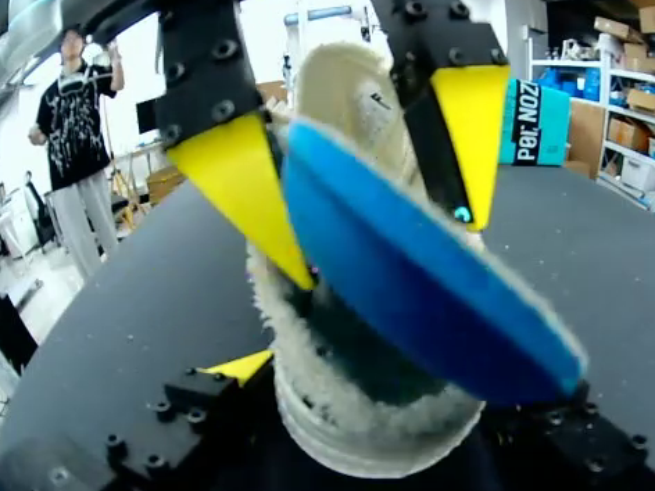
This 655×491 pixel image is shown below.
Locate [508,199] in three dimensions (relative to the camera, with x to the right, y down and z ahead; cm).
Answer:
(19.3, -5.1, 26.8)

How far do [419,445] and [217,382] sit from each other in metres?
0.056

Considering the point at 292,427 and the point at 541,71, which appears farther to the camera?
the point at 541,71

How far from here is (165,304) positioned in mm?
168

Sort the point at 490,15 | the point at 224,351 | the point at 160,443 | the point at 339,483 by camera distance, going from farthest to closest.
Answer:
the point at 490,15
the point at 224,351
the point at 339,483
the point at 160,443

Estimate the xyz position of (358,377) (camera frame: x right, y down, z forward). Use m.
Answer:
(0.007, 0.033, 0.067)

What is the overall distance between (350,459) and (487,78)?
4.27 inches

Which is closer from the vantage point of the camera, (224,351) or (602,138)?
(224,351)

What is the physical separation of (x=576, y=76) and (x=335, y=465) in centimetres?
366.9

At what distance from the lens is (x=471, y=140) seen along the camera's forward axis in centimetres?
6.1

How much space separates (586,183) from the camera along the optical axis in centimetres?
31.7

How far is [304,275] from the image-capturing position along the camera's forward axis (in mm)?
64

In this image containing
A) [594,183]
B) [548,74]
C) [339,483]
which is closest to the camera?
[339,483]

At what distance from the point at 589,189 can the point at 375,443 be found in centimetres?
46.0

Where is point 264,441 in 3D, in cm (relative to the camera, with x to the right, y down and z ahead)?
(-2.6, 7.0, 8.7)

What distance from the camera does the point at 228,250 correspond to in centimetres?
22.3

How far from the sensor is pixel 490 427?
6.9cm

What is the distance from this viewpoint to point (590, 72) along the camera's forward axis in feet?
5.273

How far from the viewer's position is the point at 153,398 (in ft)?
0.342

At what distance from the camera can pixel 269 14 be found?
238.2cm

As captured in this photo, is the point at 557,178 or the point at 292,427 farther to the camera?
the point at 557,178

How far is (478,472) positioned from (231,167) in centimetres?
11.5

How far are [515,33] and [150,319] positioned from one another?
14.981 ft
